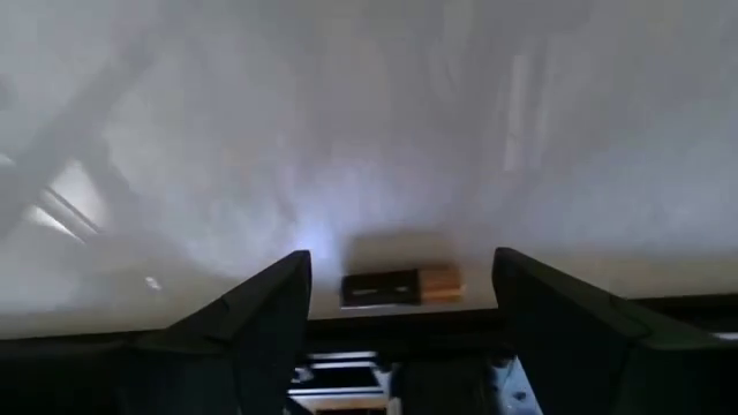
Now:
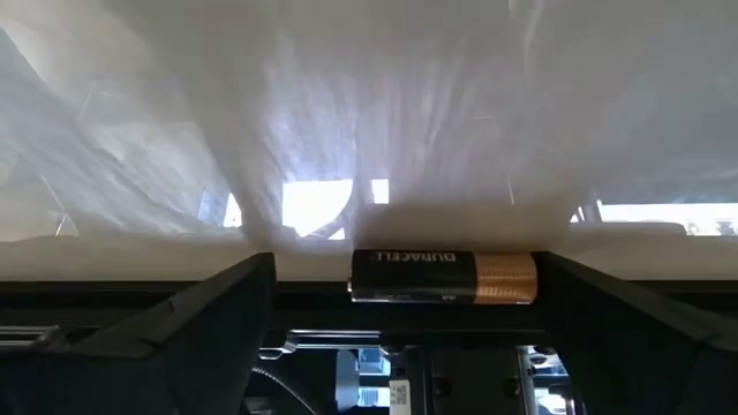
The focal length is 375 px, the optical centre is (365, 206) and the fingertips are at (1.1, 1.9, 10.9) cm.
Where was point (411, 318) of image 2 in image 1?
[392, 335]
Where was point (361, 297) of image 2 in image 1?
[348, 306]
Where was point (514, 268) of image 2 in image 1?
[445, 276]
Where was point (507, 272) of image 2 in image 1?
[441, 280]
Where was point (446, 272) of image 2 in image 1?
[402, 284]
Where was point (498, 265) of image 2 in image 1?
[435, 276]
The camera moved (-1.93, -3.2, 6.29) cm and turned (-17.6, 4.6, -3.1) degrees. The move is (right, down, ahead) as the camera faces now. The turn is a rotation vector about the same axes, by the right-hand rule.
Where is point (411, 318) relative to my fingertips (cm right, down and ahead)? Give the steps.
Same point in image 1: (392, 335)
Lens distortion: small
Corrected for the turn = (392, 335) rotated by (17.6, -4.6, 3.1) degrees = (357, 215)
Disparity in y = 215 - 318 = -103 px
Pixels from centre = 215 - 206 = 9 px
Depth = (focal length · move down - pixels from centre · move ahead) / disparity = (375 · (-3.2) - 9 · 6.29) / (-103) = (-1200 - 56.61) / (-103) = -1256.61 / (-103) = 12.2 cm
Right of the camera = (x - centre x) · depth / focal length = (411 - 365) · 12.2 / 375 = 1.5 cm
Down from the camera = (y - centre y) · depth / focal length = (318 - 206) · 12.2 / 375 = 3.6 cm
Offset = (right, down, depth) - fingertips = (1.5, 3.6, 12.2) - (1.1, 1.9, 10.9) = (0.4, 1.7, 1.3) cm
If I closed now, would that point be between the fingertips? no
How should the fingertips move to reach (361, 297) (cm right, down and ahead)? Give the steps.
Same point in image 1: (348, 306)
Lens distortion: small
Corrected for the turn = (348, 306) rotated by (17.6, -4.6, 3.1) degrees = (316, 187)
Disparity in y = 187 - 297 = -110 px
Pixels from centre = 187 - 206 = -19 px
Depth = (focal length · move down - pixels from centre · move ahead) / disparity = (375 · (-3.2) - (-19) · 6.29) / (-110) = (-1200 - (-119.51)) / (-110) = -1080.49 / (-110) = 9.8 cm
Right of the camera = (x - centre x) · depth / focal length = (361 - 365) · 9.8 / 375 = -0.1 cm
Down from the camera = (y - centre y) · depth / focal length = (297 - 206) · 9.8 / 375 = 2.4 cm
Offset = (right, down, depth) - fingertips = (-0.1, 2.4, 9.8) - (1.1, 1.9, 10.9) = (-1.2, 0.5, -1.1) cm
If I closed now, would that point be between the fingertips? yes
